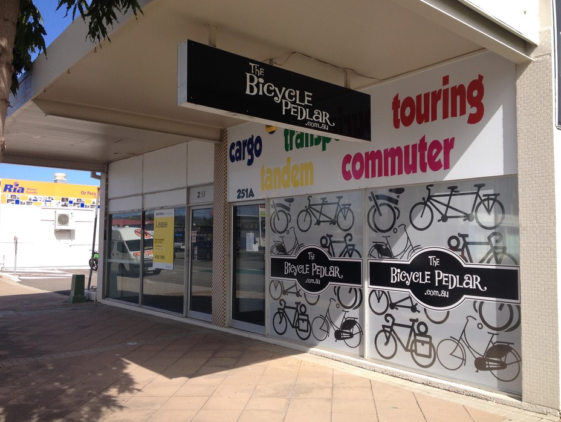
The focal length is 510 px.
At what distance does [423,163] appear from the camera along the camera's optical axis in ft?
19.2

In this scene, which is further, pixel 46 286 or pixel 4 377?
pixel 46 286

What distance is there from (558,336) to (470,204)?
5.11 feet

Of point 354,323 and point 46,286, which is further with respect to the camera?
point 46,286

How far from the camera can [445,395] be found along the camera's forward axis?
5.31 meters

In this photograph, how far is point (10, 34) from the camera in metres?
3.83

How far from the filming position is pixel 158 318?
1012 centimetres

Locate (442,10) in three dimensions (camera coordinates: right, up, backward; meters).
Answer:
(1.28, 1.58, -4.02)

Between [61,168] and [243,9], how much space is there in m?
9.60

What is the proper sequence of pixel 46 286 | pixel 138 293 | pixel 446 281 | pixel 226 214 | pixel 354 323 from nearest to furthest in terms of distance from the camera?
pixel 446 281 → pixel 354 323 → pixel 226 214 → pixel 138 293 → pixel 46 286

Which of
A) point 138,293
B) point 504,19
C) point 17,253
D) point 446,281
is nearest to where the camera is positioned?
point 504,19

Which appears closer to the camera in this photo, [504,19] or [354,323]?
[504,19]

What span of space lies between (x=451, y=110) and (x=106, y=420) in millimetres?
4752

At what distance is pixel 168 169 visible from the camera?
10.7 metres

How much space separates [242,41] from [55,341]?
572 centimetres

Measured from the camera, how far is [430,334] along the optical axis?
5730mm

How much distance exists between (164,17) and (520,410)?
5.04m

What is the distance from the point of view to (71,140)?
10.2 meters

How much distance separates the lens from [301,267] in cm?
740

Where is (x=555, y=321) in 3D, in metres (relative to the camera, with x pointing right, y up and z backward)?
(2.49, -1.00, -4.60)

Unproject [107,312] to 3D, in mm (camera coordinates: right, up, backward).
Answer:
(-3803, -2217, -11147)

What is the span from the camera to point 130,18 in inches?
190

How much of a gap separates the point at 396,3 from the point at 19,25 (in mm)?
3686
